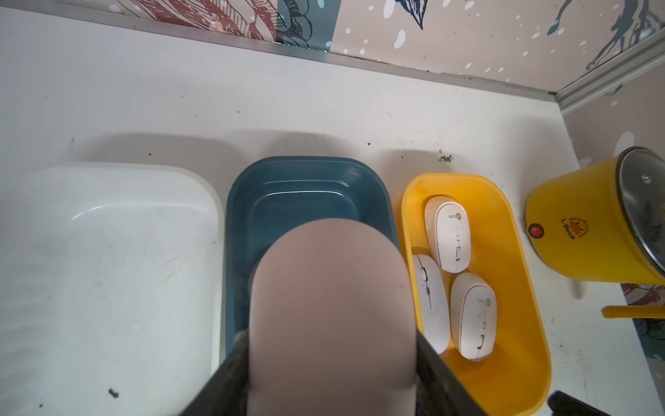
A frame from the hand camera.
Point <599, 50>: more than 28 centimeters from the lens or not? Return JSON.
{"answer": true}
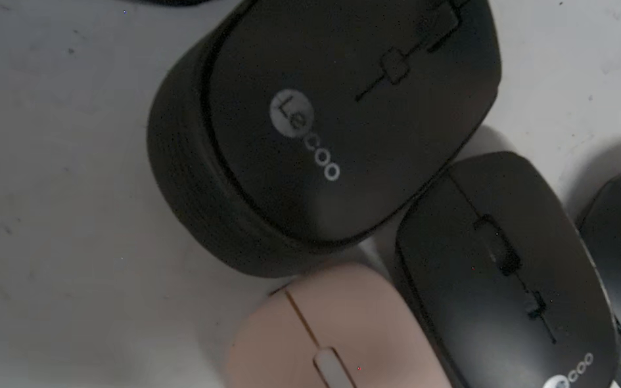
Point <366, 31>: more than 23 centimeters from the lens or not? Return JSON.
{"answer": false}
